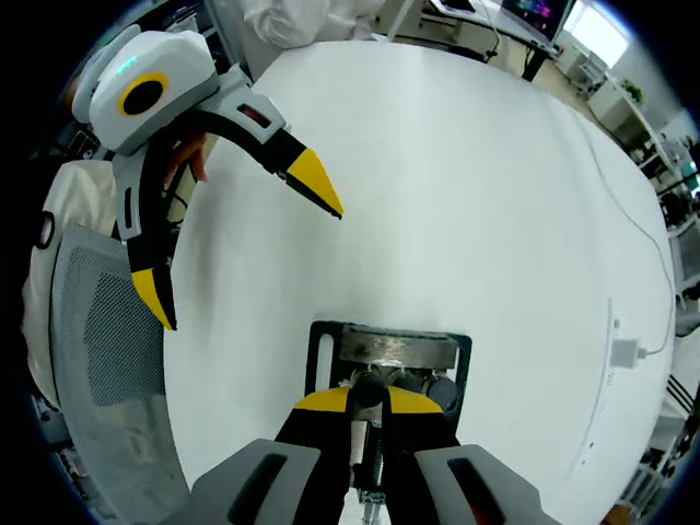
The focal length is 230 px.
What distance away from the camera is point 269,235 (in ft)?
0.67

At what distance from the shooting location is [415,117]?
230 mm

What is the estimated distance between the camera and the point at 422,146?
8.71 inches

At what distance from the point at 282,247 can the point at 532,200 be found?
0.923 ft

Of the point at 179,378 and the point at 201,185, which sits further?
the point at 201,185

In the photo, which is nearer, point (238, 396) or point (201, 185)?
point (238, 396)

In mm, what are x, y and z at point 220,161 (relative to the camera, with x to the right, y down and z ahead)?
(-178, -145, 224)

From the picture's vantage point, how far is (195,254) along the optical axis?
0.20 metres

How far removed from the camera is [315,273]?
19.8 cm

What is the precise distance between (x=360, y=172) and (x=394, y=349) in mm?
169

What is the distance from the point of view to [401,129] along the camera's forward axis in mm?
226

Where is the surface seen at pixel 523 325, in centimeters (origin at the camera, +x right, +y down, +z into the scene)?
(16.0, 4.8, 18.8)

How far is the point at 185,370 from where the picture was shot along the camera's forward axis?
183 mm

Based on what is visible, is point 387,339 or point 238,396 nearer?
point 387,339

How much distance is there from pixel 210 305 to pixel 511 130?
435 mm

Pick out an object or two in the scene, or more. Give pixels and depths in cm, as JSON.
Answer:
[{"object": "dark rubber stopper", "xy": [366, 389], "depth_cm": 11.8}]

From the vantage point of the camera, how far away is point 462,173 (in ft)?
0.70

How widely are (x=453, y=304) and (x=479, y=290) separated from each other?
0.099 feet
